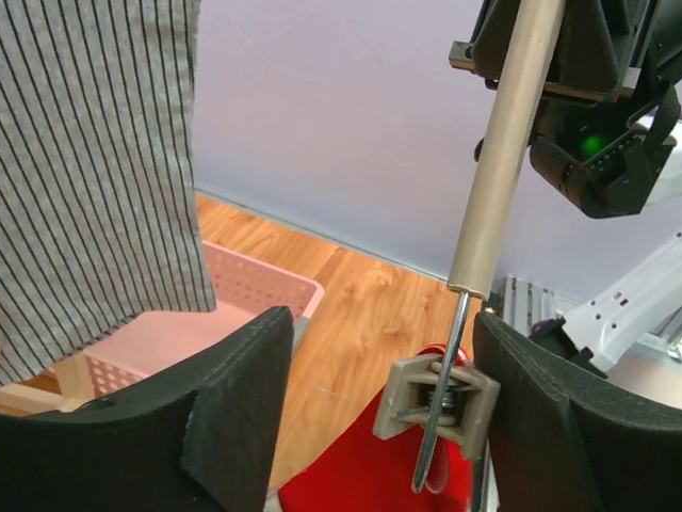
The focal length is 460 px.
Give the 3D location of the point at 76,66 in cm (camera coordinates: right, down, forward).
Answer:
(-11.5, -8.3, 21.1)

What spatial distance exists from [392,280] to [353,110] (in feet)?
0.949

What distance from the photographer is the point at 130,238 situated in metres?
0.273

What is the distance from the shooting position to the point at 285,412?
52.5 centimetres

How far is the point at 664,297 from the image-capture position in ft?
1.401

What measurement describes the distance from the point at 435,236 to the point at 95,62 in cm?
69.1

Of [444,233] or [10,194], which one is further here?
[444,233]

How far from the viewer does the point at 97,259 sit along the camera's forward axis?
0.904ft

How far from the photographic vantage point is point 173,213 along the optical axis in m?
0.269

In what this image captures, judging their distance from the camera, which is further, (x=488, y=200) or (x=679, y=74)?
(x=679, y=74)

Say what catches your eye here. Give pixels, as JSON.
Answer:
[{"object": "red underwear", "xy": [369, 481]}]

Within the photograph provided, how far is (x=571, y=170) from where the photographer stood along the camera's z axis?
29.3cm

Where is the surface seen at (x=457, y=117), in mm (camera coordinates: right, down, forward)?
(186, -219, 717)

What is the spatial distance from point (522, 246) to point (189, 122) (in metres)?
0.675

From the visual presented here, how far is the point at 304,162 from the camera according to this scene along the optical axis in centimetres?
85.4

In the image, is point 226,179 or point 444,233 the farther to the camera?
point 226,179

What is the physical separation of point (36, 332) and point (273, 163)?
63.4 cm

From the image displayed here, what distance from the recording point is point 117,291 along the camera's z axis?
0.969 ft
